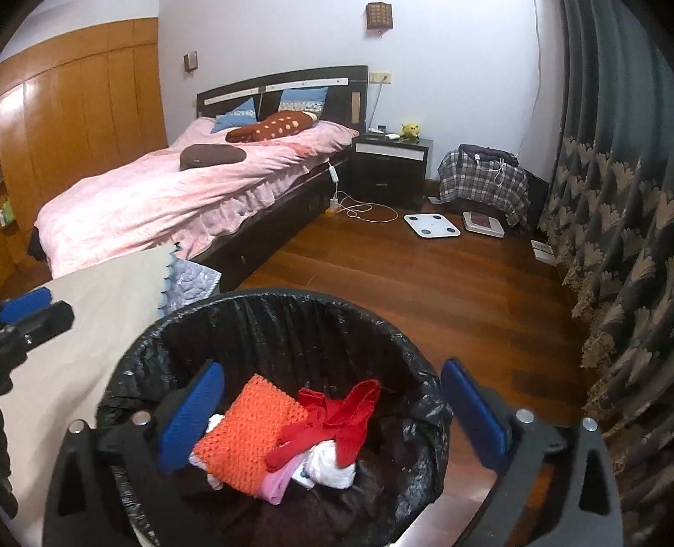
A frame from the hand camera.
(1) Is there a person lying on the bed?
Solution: No, nobody is
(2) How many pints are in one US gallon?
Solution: Eight pints
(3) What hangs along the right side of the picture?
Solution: A long, dark patterned curtain hangs there.
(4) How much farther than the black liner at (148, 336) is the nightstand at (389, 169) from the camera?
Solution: Around 1.427 m deeper.
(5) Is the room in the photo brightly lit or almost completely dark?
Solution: Brightly lit
